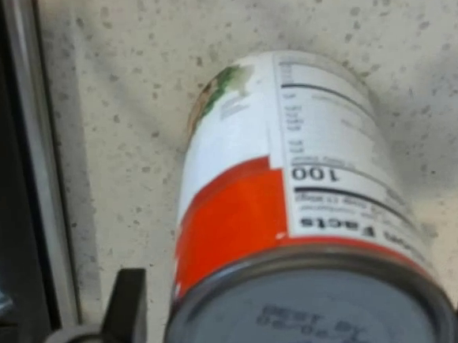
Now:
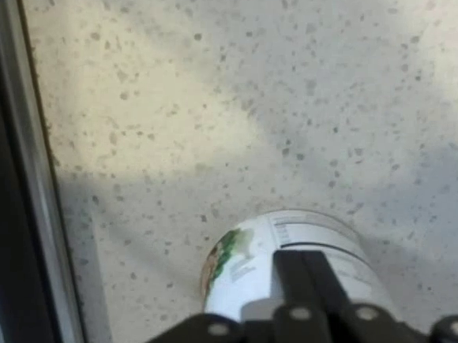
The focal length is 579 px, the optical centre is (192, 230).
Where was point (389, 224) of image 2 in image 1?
[404, 93]
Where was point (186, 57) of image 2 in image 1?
out of view
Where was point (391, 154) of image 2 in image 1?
[422, 8]
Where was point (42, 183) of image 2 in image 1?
out of view
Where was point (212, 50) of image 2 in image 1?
out of view
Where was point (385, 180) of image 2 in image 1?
[410, 41]
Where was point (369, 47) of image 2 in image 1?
out of view
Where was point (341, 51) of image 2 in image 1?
out of view
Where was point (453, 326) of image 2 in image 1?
on the gripper
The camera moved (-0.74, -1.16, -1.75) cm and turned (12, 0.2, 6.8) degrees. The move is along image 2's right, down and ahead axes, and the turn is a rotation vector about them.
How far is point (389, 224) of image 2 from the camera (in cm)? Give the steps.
Match in image 1: (404, 93)
Lens distortion: small
Corrected for the turn = (404, 93) rotated by (-12, -0.2, -6.8) degrees = (385, 194)
Disparity in y = 194 − 224 = -30 px
Pixels from centre = 194 − 230 = -36 px
Depth = (focal length × move down − pixels from centre × move ahead) ÷ disparity = (579 × (-1.16) − (-36) × (-1.75)) ÷ (-30) = (-671.64 − 63) ÷ (-30) = -734.64 ÷ (-30) = 24.5 cm
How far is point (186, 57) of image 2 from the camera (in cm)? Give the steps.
Match in image 1: out of view, so can't triangulate
Depth ≈ 20.9 cm
